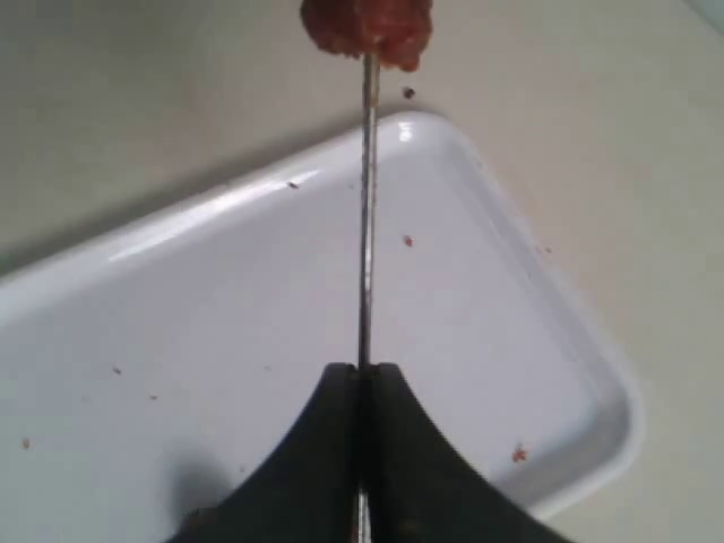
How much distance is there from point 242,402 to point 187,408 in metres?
0.023

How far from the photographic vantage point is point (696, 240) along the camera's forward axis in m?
0.258

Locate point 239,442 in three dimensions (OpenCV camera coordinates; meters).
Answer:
(-0.050, 0.079, 0.230)

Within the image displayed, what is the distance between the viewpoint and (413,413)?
0.093 m

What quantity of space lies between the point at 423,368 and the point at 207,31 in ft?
0.741

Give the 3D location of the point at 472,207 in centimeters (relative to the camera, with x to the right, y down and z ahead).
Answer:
(5.4, -2.0, 27.0)

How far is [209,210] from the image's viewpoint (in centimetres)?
27.0

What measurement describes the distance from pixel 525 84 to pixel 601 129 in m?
0.046

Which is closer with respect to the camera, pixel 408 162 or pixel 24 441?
pixel 24 441

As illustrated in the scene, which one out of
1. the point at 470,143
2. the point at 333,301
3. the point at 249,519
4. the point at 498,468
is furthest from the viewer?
the point at 470,143

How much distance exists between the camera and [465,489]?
7.2 cm

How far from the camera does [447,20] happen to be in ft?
1.043

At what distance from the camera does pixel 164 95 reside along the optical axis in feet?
1.000

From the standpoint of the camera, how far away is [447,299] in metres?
0.252

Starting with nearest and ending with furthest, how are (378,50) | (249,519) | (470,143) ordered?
(249,519) → (378,50) → (470,143)

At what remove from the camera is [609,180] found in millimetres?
273

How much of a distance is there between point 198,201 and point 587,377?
192 mm

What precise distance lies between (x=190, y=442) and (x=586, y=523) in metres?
0.159

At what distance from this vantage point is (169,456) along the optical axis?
0.229m

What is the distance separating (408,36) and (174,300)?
0.652 feet

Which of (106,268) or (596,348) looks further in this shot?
(106,268)

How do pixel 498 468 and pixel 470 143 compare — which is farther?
pixel 470 143

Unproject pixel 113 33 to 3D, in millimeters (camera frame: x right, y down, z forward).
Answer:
(-142, -125, 324)
